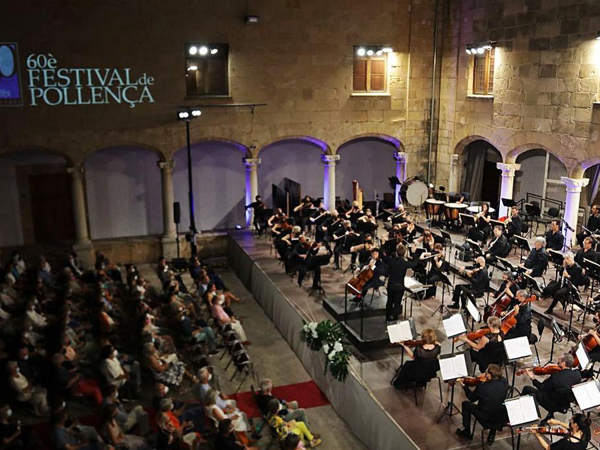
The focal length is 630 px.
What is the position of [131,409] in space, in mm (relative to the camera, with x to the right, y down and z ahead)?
(-2923, 3183, 10889)

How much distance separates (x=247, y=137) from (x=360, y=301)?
7.88 m

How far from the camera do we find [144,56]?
17103mm

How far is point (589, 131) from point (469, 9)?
562 cm

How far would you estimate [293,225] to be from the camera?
1656 centimetres

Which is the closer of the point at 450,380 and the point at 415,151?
the point at 450,380

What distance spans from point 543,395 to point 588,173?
10.6 m

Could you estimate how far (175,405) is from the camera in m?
9.49

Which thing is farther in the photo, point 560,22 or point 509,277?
point 560,22

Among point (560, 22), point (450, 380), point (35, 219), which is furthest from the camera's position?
point (35, 219)

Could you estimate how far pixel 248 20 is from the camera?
57.4 ft

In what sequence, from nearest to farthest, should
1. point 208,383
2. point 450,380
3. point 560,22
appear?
1. point 450,380
2. point 208,383
3. point 560,22

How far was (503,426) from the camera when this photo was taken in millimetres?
8205

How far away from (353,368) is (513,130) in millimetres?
9245

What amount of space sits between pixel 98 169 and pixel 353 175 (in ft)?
27.6

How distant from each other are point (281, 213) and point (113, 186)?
567 cm

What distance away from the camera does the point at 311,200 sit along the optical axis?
58.1 feet

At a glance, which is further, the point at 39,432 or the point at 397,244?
the point at 397,244

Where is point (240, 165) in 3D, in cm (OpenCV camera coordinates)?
(-191, -190, 2011)

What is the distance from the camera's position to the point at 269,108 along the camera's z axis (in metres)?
18.4

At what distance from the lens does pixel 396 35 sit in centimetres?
1902

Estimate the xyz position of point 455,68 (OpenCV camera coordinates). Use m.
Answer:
(4.69, -4.72, 18.93)

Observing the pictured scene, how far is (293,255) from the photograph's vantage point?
576 inches
